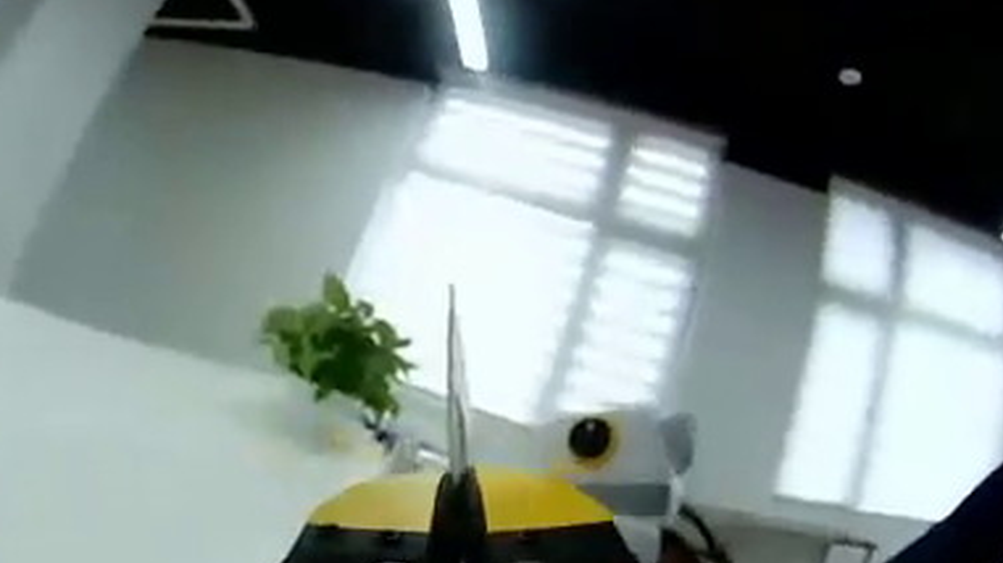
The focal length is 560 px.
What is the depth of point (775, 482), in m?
2.095
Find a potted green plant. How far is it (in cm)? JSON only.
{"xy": [333, 343], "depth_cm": 117.6}
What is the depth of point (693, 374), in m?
2.384
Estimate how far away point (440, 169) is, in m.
2.980
